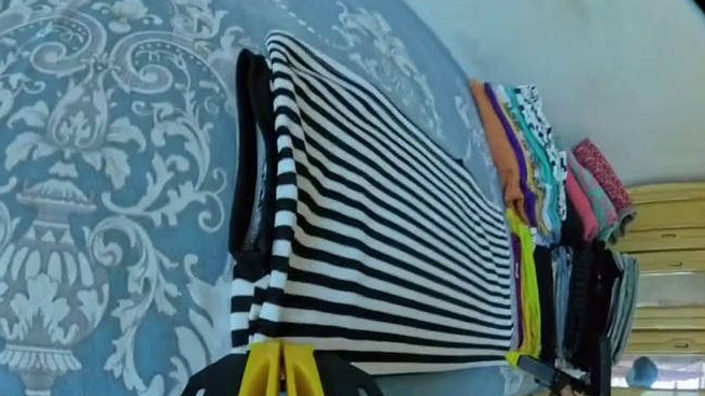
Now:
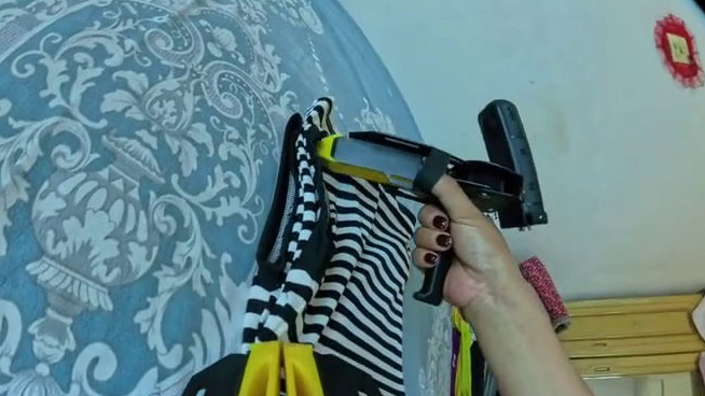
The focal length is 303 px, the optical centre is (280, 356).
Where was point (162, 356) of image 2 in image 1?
[143, 394]
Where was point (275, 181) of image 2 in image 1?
[236, 140]
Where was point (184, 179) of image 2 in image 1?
[118, 192]
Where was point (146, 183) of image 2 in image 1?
[75, 220]
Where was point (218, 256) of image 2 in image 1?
[180, 262]
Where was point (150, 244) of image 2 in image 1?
[99, 285]
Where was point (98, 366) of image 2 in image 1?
out of view
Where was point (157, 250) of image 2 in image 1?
[109, 286]
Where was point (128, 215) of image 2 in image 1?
[68, 265]
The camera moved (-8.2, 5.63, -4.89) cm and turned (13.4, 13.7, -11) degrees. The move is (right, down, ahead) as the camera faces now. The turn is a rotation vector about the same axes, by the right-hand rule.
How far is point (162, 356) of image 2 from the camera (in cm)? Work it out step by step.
In image 1: (143, 394)
Lens distortion: too large to triangulate
Depth ~ 25.2 cm
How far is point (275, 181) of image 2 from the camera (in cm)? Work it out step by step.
In image 1: (236, 140)
Lens distortion: too large to triangulate
Depth ~ 39.6 cm
